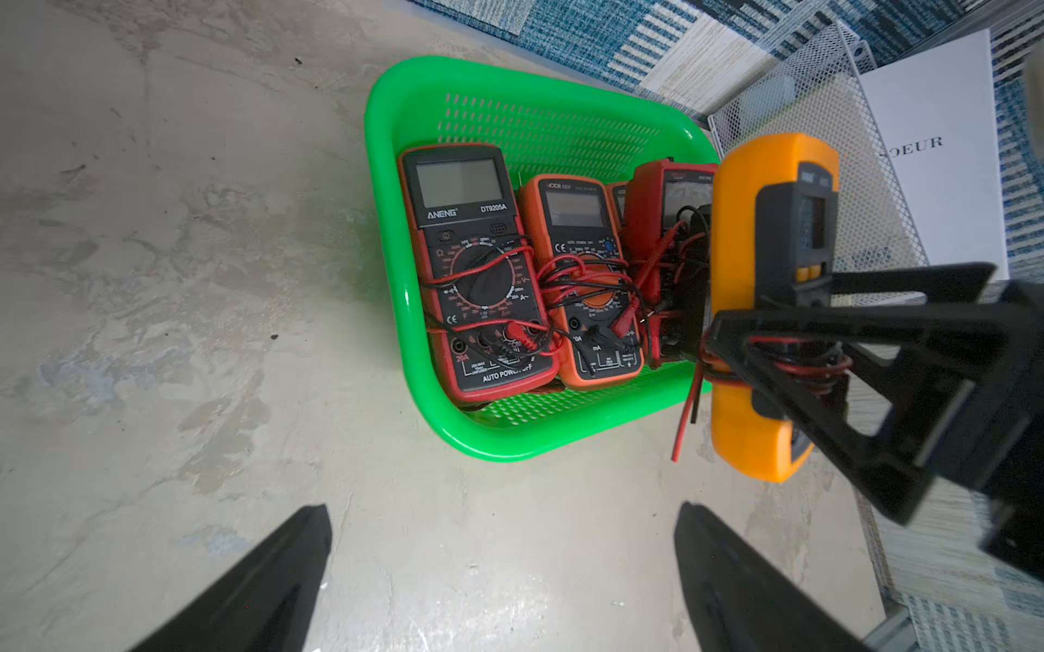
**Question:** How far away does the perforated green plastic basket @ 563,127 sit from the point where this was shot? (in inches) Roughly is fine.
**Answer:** 13 inches.

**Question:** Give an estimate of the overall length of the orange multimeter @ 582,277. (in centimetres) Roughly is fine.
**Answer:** 17 centimetres.

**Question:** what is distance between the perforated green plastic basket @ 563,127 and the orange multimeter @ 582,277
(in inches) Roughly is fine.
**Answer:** 6 inches.

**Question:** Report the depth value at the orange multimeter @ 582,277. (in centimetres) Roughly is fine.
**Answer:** 28 centimetres.

